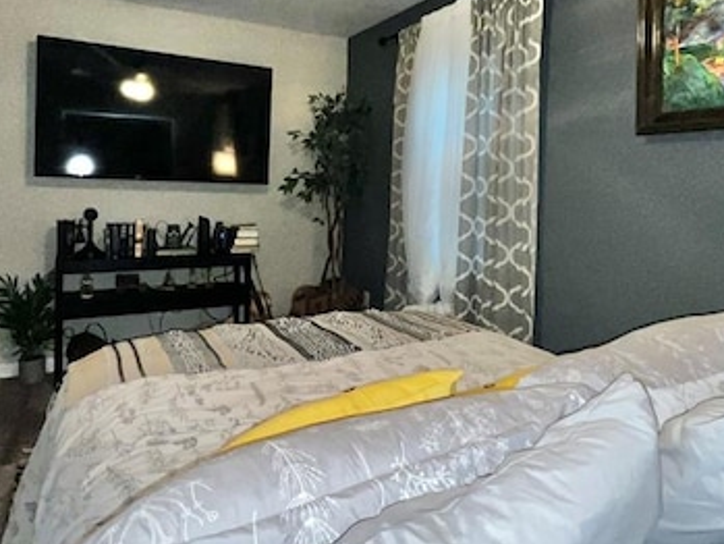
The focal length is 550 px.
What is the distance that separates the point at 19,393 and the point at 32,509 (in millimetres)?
2044

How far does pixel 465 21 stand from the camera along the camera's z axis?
2.93 m

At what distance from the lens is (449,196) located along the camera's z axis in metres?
3.15

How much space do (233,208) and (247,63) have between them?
3.59ft

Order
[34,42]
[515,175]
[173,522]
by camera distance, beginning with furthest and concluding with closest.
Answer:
[34,42]
[515,175]
[173,522]

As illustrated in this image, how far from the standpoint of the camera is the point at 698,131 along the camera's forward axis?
2028mm

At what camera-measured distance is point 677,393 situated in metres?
1.14

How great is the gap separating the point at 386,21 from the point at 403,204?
56.0 inches

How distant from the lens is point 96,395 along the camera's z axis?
155 cm

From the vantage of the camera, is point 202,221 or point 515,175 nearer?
point 515,175

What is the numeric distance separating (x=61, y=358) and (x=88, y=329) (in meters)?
0.37

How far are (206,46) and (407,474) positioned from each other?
12.2ft

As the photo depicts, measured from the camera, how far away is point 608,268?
95.9 inches

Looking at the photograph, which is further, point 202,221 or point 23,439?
point 202,221

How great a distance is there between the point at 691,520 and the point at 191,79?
12.2 feet

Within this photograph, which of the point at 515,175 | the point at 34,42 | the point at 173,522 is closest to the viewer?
the point at 173,522

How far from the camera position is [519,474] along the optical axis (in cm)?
68

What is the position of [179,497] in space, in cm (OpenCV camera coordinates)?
(-25, 30, 80)

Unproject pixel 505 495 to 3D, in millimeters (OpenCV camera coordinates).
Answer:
(160, 242, 655)

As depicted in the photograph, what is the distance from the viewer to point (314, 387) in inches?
64.8

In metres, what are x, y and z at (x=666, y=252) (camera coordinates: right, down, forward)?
(1.21, -0.09, 2.19)

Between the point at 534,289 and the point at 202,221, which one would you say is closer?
the point at 534,289

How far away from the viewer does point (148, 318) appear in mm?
3964
